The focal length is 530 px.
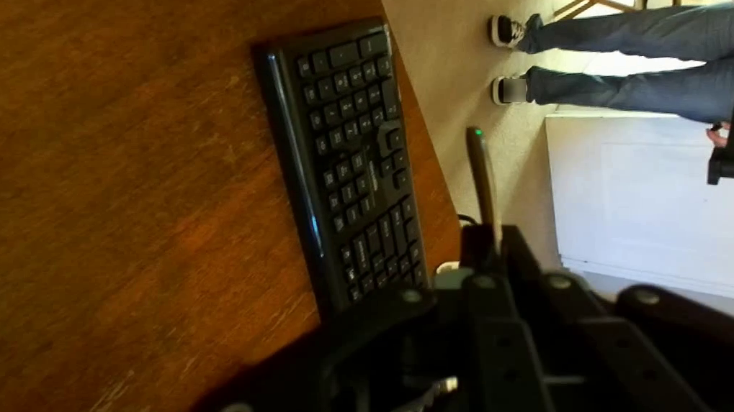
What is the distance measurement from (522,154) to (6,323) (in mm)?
2332

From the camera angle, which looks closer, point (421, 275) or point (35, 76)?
point (35, 76)

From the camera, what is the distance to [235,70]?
0.360m

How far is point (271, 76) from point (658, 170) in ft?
7.810

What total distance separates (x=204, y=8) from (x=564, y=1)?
258.4 centimetres

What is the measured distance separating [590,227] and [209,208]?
267.7 cm

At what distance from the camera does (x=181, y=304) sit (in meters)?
0.350

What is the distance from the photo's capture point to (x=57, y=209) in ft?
0.946

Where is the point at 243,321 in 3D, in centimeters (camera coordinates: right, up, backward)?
(-8.9, -8.5, -39.0)

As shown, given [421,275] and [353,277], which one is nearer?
[353,277]

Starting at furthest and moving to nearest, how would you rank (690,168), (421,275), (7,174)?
(690,168), (421,275), (7,174)

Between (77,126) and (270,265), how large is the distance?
0.540ft

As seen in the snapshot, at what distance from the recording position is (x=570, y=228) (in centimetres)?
279.5

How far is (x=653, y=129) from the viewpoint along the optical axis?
2.233 metres

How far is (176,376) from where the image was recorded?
1.160 ft

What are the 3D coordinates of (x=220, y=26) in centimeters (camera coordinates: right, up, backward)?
(-9.5, 11.7, -34.7)

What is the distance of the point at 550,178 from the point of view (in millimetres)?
2691

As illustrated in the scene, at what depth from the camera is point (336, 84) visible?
40.1 cm

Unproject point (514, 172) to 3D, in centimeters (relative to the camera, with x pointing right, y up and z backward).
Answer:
(67.0, 15.4, -236.8)

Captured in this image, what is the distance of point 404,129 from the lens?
1.595 feet

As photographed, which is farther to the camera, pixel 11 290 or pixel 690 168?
pixel 690 168

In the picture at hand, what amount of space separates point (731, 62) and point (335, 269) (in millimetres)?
1759

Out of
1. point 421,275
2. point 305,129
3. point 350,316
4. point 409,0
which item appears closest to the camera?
point 350,316
